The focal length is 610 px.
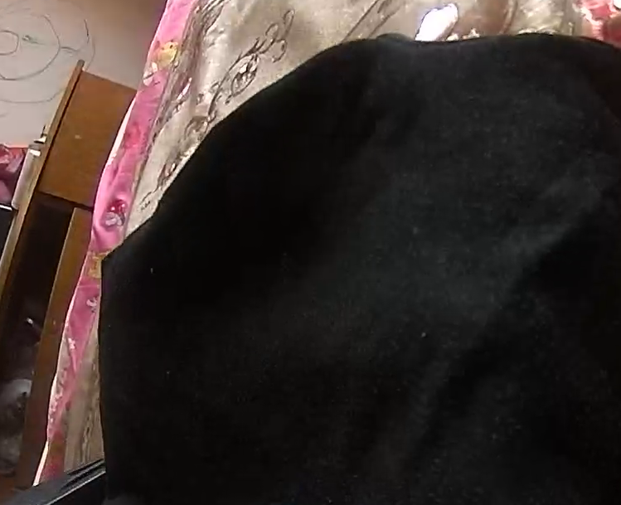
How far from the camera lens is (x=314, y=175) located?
0.169 m

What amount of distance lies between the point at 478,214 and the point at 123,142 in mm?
951

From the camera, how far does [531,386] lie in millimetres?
102

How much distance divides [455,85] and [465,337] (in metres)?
0.066

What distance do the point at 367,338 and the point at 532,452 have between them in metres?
0.047

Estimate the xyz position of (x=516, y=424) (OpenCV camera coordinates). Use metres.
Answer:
(0.036, 0.029, 0.100)

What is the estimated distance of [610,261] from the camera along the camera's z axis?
0.105m

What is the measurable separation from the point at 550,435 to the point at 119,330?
15.0 centimetres

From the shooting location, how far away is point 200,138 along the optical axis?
0.497m

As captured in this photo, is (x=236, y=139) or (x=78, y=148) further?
(x=78, y=148)

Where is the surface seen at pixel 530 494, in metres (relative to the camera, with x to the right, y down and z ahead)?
(0.037, 0.040, 0.093)

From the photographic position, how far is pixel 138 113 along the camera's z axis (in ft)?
3.212

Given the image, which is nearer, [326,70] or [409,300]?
[409,300]

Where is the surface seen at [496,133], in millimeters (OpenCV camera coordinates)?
(40, -27, 131)

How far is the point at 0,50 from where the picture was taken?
1907 millimetres

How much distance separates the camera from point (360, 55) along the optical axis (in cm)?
16.9

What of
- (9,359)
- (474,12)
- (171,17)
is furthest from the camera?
(9,359)

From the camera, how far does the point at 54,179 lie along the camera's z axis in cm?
139.9

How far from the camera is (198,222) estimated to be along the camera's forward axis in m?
0.187

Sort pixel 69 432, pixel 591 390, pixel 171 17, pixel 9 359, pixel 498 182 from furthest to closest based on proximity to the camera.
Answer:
pixel 9 359, pixel 171 17, pixel 69 432, pixel 498 182, pixel 591 390

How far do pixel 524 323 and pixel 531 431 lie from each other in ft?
0.065

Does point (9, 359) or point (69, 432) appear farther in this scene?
point (9, 359)
